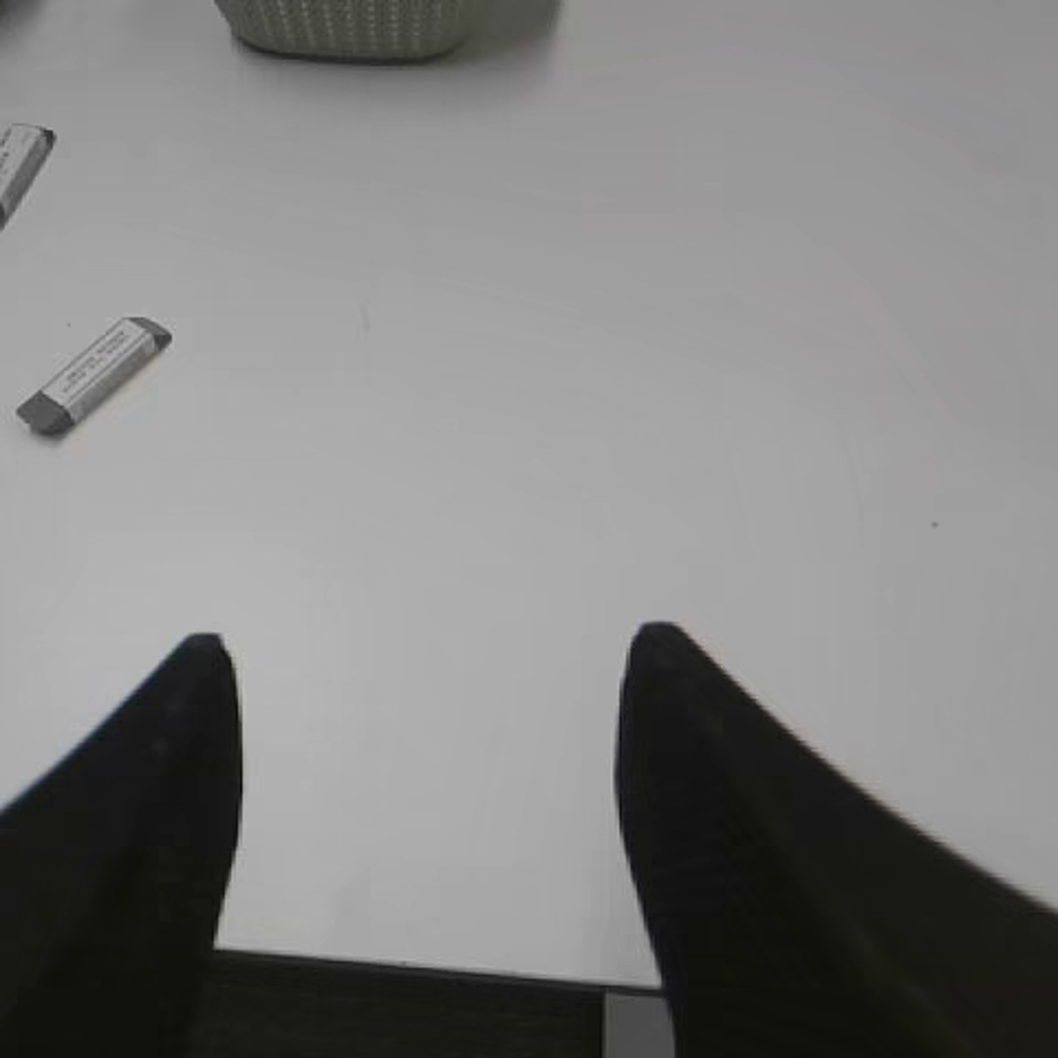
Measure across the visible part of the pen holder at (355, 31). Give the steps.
True size ≈ 10.8 cm
Edge pixels: (234, 30), (468, 30)
Apparent size = 468 - 234 = 234 px
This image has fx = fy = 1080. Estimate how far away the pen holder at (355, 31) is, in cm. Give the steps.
Depth = focal length × true size / apparent size = 1080 × 10.8 / 234 = 49.8 cm
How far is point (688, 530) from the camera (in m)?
0.380
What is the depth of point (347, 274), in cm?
44.4
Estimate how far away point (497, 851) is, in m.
0.323
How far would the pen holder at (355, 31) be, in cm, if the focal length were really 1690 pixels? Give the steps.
Depth = focal length × true size / apparent size = 1690 × 10.8 / 234 = 78.0 cm
